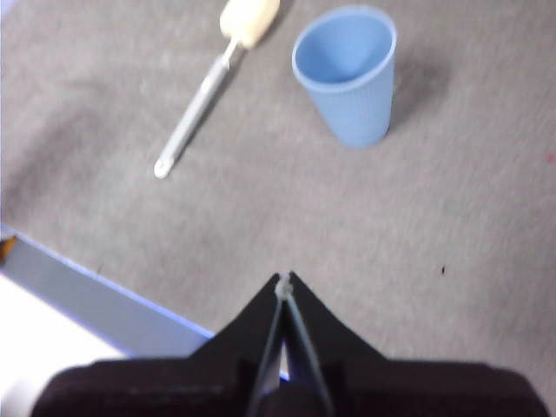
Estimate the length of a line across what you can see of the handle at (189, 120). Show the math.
True size ≈ 16.9 cm
Endpoints: (157, 177), (226, 57)
Size in pixels = sqrt((226 - 157)^2 + (177 - 57)^2) = 138 px
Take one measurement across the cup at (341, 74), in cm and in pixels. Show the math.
True size ≈ 7.8 cm
Endpoints: (293, 72), (393, 78)
Size in pixels = sqrt((393 - 293)^2 + (78 - 72)^2) = 100 px
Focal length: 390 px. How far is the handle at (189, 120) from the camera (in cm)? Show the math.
Distance from the camera = focal length * true size / size in pixels = 390 * 16.9 / 138 = 47.8 cm
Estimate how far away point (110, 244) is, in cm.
43.7
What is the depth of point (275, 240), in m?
0.378
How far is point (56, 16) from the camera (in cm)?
67.5
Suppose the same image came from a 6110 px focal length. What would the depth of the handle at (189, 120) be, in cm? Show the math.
Distance from the camera = focal length * true size / size in pixels = 6110 * 16.9 / 138 = 748.3 cm
